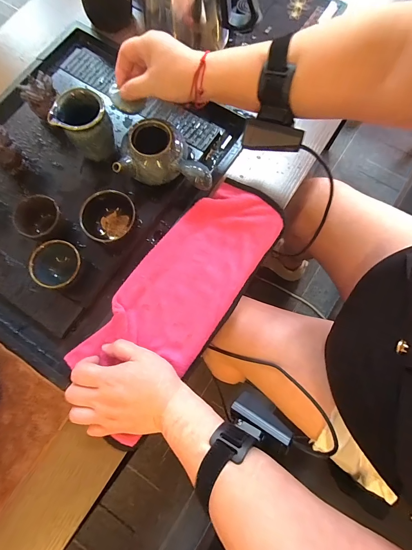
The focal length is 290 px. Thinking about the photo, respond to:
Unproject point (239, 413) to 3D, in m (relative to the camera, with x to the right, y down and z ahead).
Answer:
(0.036, 0.149, 0.311)

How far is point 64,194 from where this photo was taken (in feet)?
1.44

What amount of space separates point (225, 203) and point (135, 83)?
0.603ft

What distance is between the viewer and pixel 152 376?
0.33 m

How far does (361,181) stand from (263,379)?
917 millimetres

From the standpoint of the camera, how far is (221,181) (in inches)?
16.88

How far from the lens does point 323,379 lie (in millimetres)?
405

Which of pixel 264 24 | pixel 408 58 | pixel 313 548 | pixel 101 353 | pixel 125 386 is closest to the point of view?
pixel 313 548

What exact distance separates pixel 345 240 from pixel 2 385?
0.55 metres

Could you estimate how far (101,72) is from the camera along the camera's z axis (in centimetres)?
48.7

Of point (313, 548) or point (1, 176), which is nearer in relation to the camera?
point (313, 548)

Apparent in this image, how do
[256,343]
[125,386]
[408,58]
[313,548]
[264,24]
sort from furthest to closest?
1. [264,24]
2. [256,343]
3. [125,386]
4. [408,58]
5. [313,548]

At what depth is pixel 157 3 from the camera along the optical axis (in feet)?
1.44

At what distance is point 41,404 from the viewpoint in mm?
357

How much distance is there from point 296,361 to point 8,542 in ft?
1.32

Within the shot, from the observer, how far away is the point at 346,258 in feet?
1.64

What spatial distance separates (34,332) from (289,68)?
1.457 feet

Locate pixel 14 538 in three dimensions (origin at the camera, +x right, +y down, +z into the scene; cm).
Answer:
(-21.4, 29.3, 32.3)

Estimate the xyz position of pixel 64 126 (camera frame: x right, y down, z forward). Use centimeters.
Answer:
(-18.2, -19.1, 37.3)

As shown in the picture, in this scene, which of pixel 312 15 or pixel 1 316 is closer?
pixel 1 316

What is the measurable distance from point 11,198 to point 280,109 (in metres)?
0.40

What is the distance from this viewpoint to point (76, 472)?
34.5cm

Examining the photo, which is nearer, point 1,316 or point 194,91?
point 194,91
